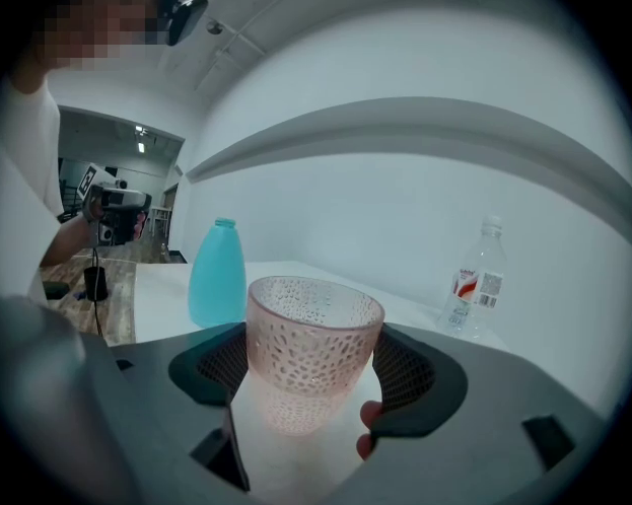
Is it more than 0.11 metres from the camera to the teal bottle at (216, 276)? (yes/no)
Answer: Yes
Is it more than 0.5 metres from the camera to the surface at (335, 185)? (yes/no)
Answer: Yes
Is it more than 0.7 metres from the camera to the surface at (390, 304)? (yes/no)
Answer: No
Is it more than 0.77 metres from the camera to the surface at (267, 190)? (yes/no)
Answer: Yes
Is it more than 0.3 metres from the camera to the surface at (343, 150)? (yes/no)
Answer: Yes
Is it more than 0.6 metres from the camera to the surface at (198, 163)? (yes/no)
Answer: Yes
